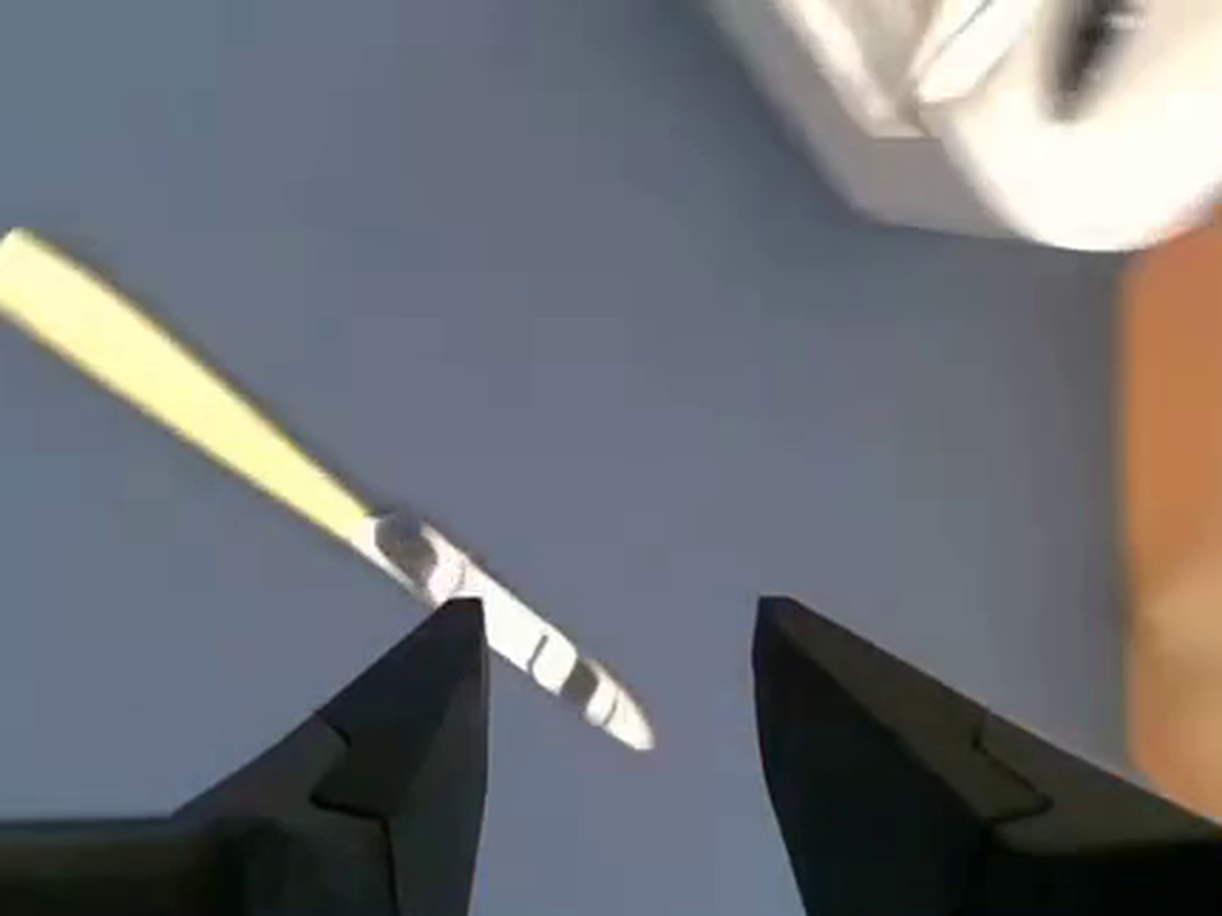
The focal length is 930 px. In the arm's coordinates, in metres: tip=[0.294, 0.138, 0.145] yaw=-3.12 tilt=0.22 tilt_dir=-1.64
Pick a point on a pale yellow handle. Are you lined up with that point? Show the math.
Pale yellow handle: pixel (38, 287)
Where the gripper would land: (557, 498)
Gap right in the image: about -0.131 m
Gap up in the image: about 0.055 m
Image right, in the arm's axes = (cos(yaw), sin(yaw)) = (cos(-3.12), sin(-3.12)) = (-1.000, -0.022)
Image up, in the arm's axes = (-sin(yaw), cos(yaw)) = (0.022, -1.000)
Move = gap right * image right + gap up * image up = -0.131 * (-1.000, -0.022) + 0.055 * (0.022, -1.000) = (0.132, -0.052) m
New position = tip + move = (0.294, 0.138) + (0.132, -0.052) = (0.426, 0.086) m
Length of the move = sqrt(0.132^2 + (-0.052)^2) = 0.142 m
Lined up (within 0.02 m)? 0.142 >= 0.02, so no
